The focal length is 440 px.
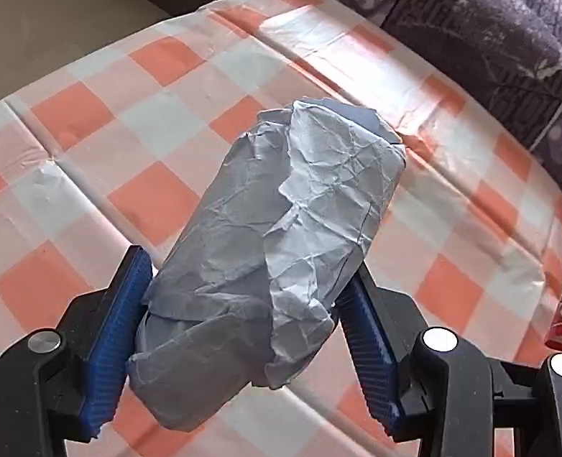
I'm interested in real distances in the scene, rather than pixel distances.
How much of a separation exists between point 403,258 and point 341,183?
11.32 inches

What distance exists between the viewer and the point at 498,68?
1.618 ft

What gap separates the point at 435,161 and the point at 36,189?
14.12 inches

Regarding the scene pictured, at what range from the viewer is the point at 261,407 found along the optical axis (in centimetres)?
27.9

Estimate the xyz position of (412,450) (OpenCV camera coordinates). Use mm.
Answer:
(98, 166, 287)

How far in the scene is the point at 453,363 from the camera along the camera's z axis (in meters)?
0.075

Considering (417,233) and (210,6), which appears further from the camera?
(210,6)

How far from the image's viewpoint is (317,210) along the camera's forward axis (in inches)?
3.51

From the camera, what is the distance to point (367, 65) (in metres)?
0.468

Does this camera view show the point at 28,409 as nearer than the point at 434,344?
Yes

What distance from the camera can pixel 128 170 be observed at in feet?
1.088

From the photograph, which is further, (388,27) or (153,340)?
(388,27)

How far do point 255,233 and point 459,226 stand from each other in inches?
13.73

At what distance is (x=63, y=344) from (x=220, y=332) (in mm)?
30

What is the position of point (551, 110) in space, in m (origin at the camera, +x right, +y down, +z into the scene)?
(0.356, -0.135, 0.484)

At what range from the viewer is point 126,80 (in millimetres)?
370

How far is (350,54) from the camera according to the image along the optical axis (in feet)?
1.543
